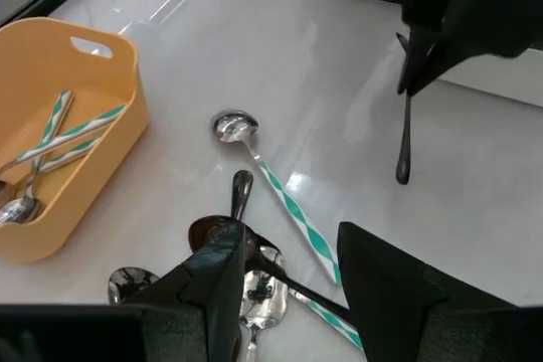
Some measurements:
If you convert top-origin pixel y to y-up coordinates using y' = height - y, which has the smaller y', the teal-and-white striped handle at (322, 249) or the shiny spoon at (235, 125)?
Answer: The teal-and-white striped handle.
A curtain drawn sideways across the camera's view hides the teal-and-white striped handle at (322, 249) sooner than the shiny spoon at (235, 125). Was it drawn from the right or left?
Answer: Right.
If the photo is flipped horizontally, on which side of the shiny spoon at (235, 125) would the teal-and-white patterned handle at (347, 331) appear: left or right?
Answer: Left.
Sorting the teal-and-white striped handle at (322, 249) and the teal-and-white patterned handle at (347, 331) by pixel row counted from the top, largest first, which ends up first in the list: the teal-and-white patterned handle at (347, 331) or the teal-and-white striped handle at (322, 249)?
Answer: The teal-and-white patterned handle.
